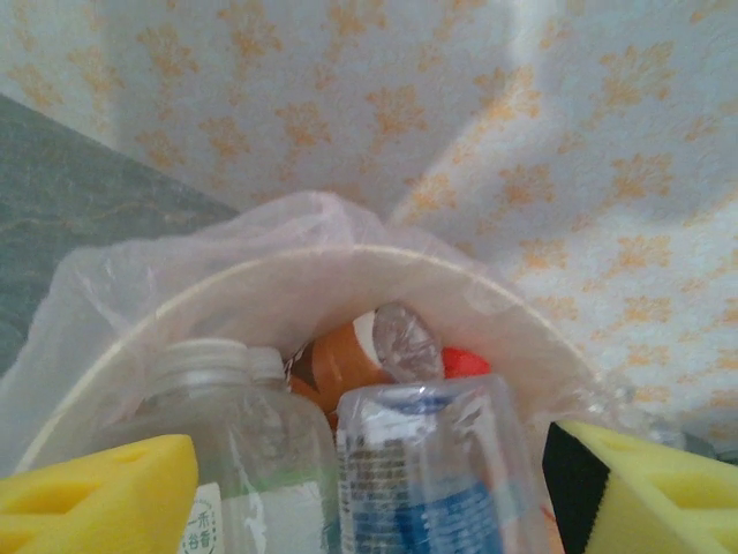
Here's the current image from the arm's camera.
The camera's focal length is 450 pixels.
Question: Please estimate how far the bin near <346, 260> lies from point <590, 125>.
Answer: 284 mm

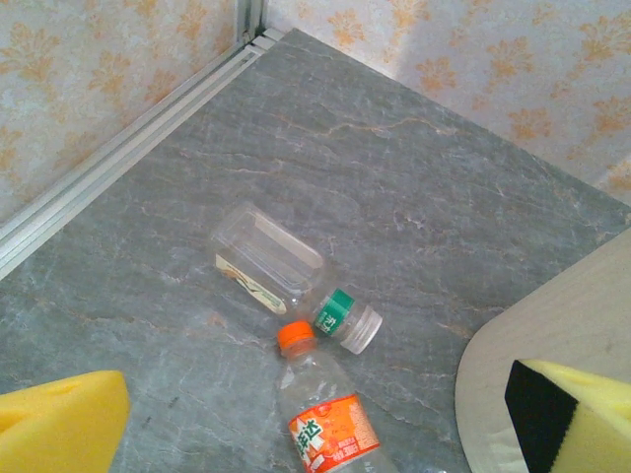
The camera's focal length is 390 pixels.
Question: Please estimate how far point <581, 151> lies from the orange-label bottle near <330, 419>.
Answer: 483 mm

